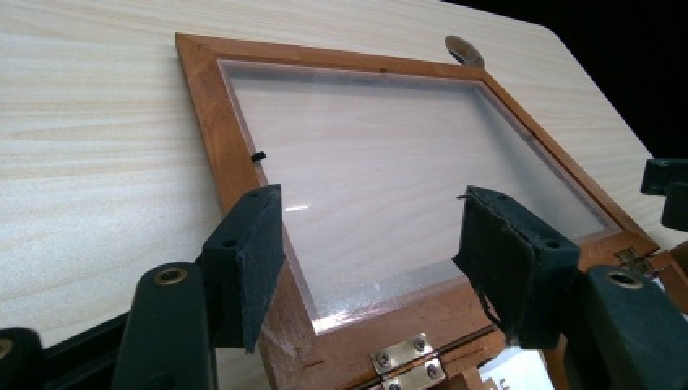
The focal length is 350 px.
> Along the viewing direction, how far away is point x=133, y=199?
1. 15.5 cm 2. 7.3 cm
1
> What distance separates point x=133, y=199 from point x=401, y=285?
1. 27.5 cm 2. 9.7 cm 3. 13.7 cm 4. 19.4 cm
3
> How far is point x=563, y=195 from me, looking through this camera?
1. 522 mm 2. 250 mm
2
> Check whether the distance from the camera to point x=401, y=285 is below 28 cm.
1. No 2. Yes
2
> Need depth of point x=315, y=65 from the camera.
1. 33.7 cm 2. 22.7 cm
2
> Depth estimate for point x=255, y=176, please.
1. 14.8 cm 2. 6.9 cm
1
